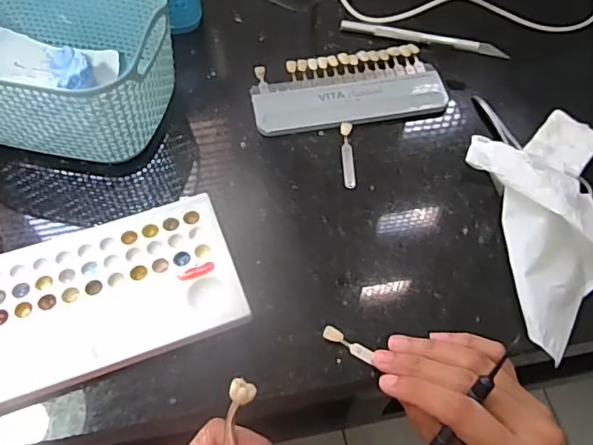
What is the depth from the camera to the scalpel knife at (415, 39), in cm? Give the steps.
Opposite edges: (340, 23), (503, 52)
Real size parallel to the image plane ≈ 13.8 cm
Apparent size = √((503 - 340)² + (52 - 23)²) = 166 px
Focal length ≈ 550 px
Distance from the camera = focal length × real size / apparent size = 550 × 13.8 / 166 = 45.7 cm
